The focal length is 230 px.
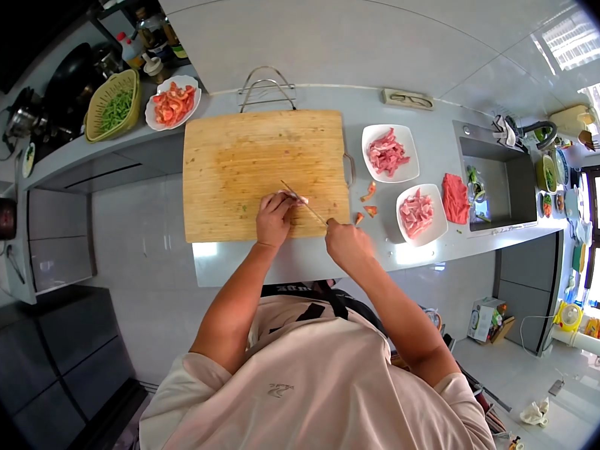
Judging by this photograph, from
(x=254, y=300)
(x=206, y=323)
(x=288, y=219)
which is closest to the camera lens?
(x=206, y=323)

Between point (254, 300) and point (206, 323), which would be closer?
point (206, 323)

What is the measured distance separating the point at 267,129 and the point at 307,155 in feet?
0.44

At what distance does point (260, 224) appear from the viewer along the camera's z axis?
546 millimetres

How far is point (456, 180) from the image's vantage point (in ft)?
2.13

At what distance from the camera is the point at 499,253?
144.4 cm

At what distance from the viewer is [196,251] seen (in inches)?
79.15

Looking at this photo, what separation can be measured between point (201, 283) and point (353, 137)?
61.4 centimetres

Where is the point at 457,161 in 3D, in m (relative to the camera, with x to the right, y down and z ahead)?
(0.559, -0.229, 0.658)

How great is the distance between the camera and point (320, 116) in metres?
0.60

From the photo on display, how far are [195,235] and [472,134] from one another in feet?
3.39

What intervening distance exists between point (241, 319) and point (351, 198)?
1.420 feet

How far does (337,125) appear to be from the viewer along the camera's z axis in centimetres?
60.5

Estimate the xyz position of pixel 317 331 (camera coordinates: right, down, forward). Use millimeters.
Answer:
(30, 184, 368)

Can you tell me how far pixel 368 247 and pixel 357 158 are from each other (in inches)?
11.40

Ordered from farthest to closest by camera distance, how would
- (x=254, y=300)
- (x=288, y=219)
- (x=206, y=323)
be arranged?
(x=288, y=219) → (x=254, y=300) → (x=206, y=323)

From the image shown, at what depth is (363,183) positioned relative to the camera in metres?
0.63

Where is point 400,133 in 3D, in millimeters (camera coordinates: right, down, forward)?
(294, -269, 593)

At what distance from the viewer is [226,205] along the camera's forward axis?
59.1 cm

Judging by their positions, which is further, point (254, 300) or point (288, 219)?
point (288, 219)

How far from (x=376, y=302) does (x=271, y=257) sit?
0.26 metres

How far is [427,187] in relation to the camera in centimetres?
60.7
